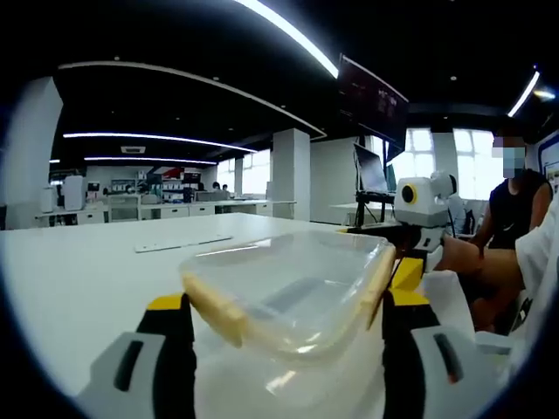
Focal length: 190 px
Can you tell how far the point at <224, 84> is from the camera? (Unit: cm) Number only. 233.7
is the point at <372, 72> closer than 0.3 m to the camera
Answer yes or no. no
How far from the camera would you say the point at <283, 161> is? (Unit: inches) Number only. 178.4
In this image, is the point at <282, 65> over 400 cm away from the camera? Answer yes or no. no
